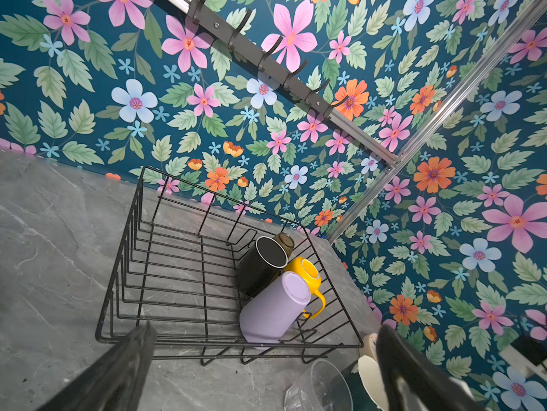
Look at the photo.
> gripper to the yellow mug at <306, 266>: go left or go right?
Right, no doubt.
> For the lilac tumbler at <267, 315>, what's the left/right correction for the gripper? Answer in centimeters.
That's 0.9 cm to the right.
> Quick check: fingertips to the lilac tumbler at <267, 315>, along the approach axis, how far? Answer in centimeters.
21.2 cm more.
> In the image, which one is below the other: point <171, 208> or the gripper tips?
The gripper tips appear below point <171, 208> in the image.
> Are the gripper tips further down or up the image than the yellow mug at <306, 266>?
The gripper tips are further down in the image.
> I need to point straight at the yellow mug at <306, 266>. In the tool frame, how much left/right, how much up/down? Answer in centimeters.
You'd move 9.8 cm to the right and 25.0 cm down.
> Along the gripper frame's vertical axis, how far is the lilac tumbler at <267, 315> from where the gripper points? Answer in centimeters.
Move the gripper 24.1 cm down.
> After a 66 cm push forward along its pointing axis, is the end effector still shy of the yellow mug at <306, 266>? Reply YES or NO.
NO
